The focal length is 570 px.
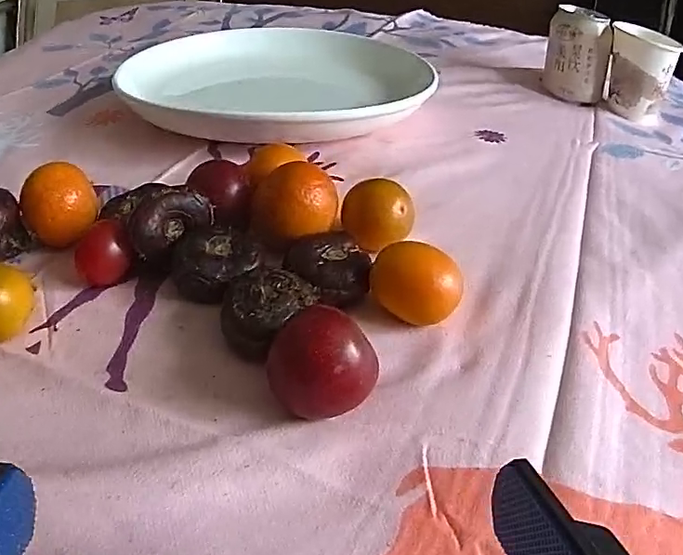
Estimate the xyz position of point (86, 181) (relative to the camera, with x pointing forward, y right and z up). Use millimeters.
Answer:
(278, -133, 52)

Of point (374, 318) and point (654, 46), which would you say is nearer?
point (374, 318)

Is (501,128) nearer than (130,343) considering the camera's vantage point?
No

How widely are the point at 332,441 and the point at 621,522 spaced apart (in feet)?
0.362

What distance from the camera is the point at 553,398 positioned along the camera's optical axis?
8.62 inches

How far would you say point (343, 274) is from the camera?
25.2 cm

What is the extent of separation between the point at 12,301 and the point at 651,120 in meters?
0.544

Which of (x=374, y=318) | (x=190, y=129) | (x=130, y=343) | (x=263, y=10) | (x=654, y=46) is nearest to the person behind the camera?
(x=130, y=343)

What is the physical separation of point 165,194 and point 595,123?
15.21 inches

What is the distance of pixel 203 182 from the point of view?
0.287 m

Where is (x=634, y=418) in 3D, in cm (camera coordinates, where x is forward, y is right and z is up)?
(21.2, 12.4, -5.6)

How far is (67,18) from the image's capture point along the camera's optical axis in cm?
132.4

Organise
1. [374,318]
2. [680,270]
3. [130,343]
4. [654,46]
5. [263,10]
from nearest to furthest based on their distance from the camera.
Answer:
[130,343], [374,318], [680,270], [654,46], [263,10]

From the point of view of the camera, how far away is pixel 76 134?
399mm

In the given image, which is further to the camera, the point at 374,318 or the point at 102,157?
the point at 102,157

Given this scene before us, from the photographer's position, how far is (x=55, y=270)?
0.270m

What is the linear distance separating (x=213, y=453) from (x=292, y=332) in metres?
0.050

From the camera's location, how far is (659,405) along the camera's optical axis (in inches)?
8.56

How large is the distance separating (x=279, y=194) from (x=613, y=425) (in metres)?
0.183

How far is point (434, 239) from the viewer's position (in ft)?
1.008

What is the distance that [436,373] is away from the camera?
22.8 cm

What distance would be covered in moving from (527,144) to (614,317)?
0.197m

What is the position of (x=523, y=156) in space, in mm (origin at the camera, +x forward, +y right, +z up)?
(399, 134, 88)
